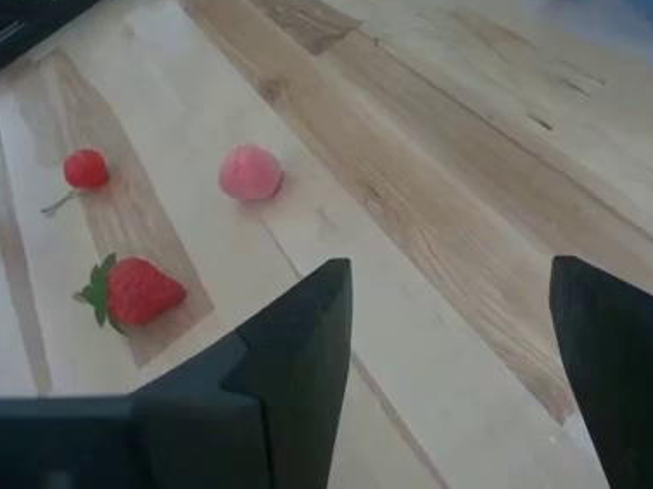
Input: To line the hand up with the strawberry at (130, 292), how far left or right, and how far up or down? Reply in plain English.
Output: Adjust 14.1 centimeters left and 9.0 centimeters down.
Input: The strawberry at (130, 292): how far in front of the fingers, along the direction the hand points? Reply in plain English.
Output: 13.8 centimeters ahead.
